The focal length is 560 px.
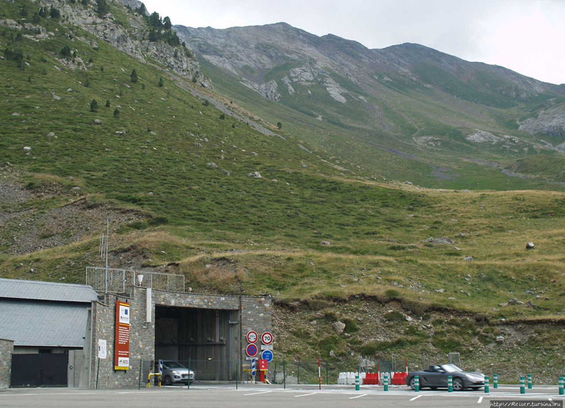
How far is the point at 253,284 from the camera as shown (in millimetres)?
46406

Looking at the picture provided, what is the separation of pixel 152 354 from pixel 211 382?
462 centimetres

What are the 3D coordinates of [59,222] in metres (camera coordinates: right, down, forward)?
(-24.54, 2.00, 61.84)

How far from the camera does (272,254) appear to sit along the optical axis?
5300 cm

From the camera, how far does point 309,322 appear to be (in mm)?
41656

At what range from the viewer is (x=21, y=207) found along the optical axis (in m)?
64.8

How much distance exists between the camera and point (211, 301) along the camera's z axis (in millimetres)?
35906

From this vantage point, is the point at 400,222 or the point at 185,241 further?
the point at 400,222

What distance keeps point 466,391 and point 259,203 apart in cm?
5309

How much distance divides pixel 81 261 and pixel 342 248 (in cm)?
2669

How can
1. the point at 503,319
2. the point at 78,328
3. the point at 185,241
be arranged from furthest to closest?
1. the point at 185,241
2. the point at 503,319
3. the point at 78,328

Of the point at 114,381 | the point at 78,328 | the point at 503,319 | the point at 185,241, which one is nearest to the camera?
the point at 114,381

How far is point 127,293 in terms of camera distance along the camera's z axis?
33.2 m

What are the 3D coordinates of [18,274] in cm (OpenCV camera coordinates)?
(-2362, 630, 5016)

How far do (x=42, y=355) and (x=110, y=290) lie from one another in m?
11.3

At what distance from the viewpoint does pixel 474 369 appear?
37.2m

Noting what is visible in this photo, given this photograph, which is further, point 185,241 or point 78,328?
point 185,241

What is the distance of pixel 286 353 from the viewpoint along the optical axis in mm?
38562

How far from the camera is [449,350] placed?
129 feet

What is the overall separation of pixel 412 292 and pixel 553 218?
3510 centimetres

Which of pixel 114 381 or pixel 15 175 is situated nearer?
pixel 114 381

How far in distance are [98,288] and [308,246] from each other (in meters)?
25.2

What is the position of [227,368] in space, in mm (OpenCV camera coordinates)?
(-3575, 10767, 36656)
